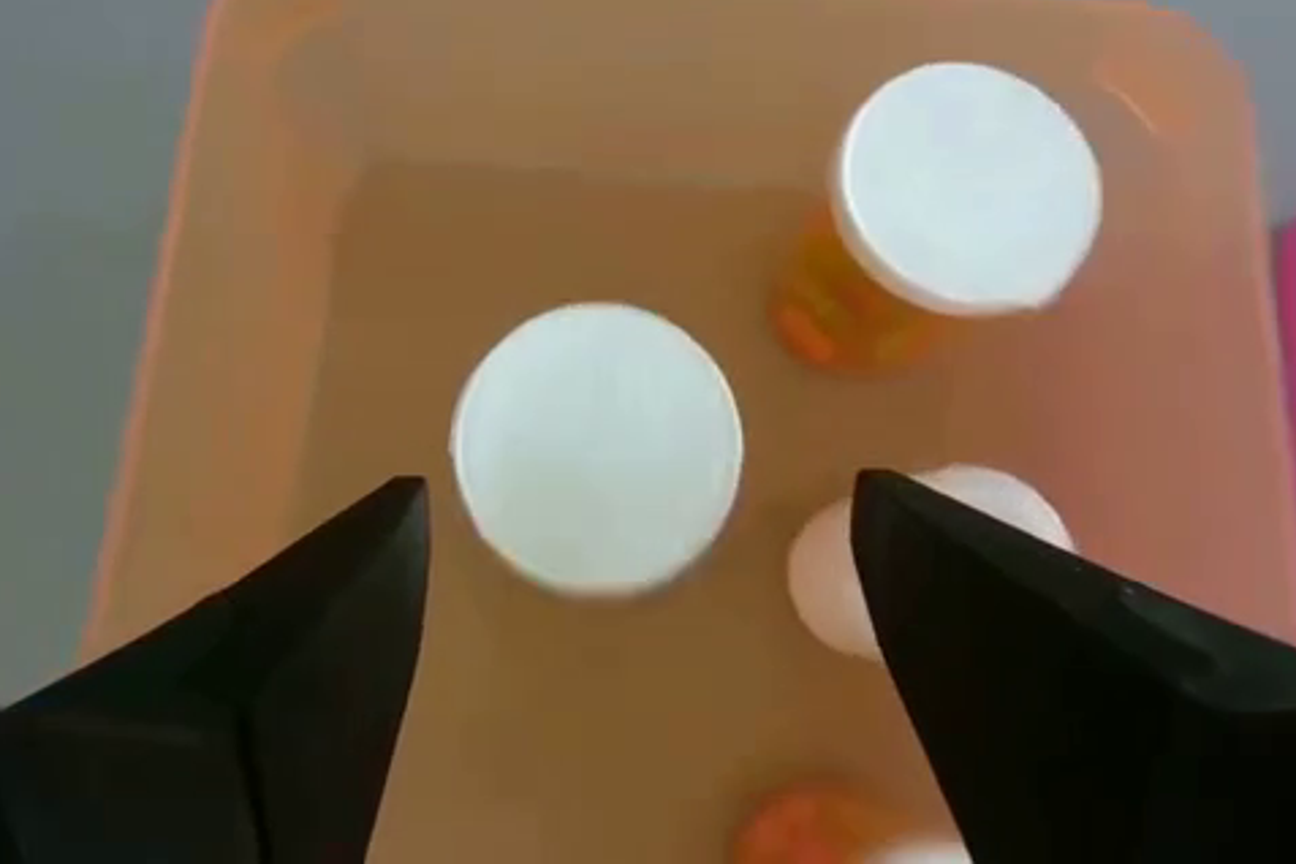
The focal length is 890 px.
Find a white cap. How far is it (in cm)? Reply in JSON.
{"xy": [965, 161], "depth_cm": 14.9}
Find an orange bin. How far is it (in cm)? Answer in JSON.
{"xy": [506, 134], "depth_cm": 20.4}
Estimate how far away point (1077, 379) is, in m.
0.203
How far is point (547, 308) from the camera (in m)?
0.206
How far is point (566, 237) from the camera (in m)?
0.210
